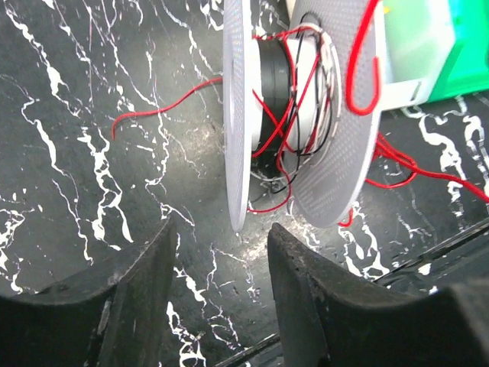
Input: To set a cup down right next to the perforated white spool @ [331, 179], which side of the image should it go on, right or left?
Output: right
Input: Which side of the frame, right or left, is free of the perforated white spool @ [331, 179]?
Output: left
